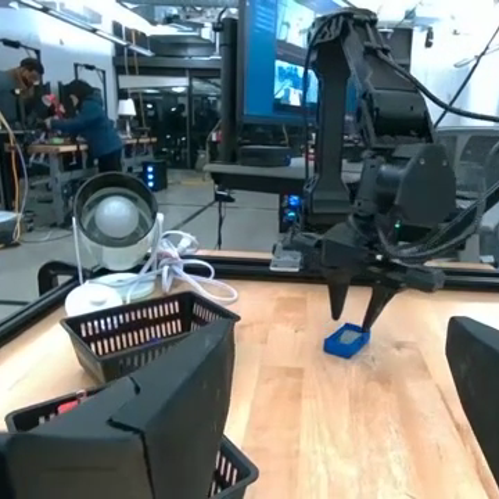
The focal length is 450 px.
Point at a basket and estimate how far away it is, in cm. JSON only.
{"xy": [122, 334], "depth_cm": 51.5}
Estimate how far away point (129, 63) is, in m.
5.11
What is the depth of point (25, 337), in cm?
53.9
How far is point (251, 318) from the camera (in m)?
0.63
